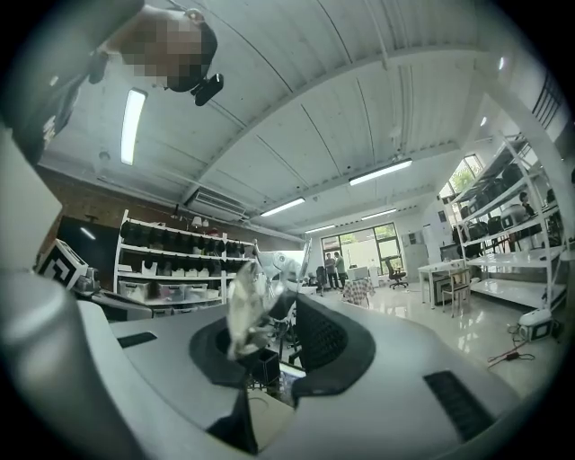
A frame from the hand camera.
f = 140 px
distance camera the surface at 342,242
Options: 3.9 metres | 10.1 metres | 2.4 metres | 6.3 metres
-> 3.9 metres
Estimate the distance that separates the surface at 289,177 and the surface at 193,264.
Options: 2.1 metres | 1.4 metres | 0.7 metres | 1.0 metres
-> 2.1 metres
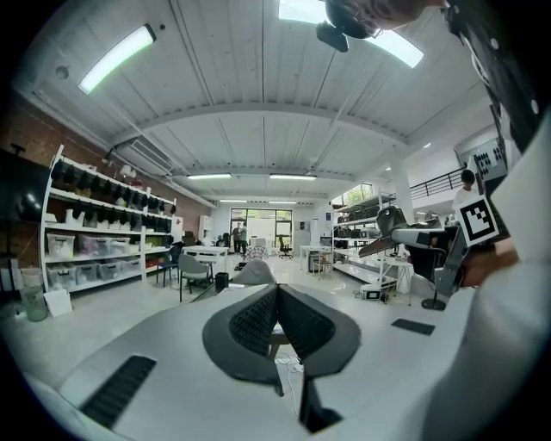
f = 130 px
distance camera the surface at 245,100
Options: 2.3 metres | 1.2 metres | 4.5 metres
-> 1.2 metres
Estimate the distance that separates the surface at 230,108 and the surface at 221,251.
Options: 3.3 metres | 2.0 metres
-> 2.0 metres
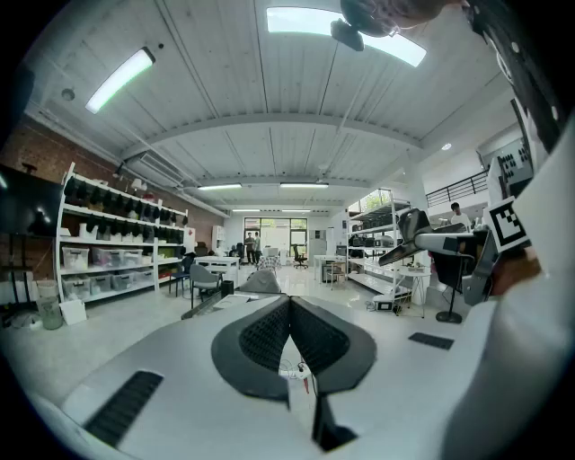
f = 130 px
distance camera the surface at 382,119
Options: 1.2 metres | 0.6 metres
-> 1.2 metres
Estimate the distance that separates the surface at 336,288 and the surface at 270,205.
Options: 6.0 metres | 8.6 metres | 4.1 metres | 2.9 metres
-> 2.9 metres
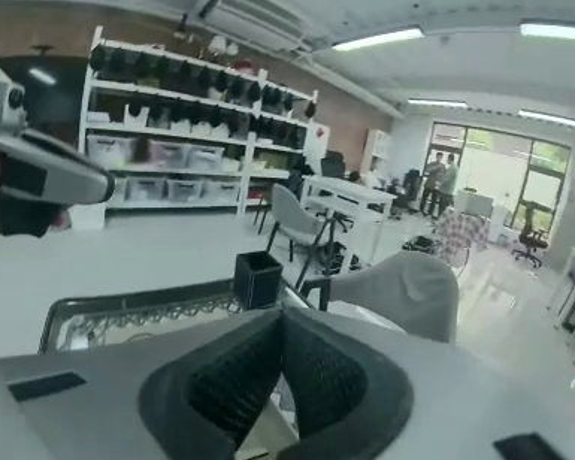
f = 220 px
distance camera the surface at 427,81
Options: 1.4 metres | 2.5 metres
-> 2.5 metres
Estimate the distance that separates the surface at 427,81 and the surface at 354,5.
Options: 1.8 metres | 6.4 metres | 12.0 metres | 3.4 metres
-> 1.8 metres
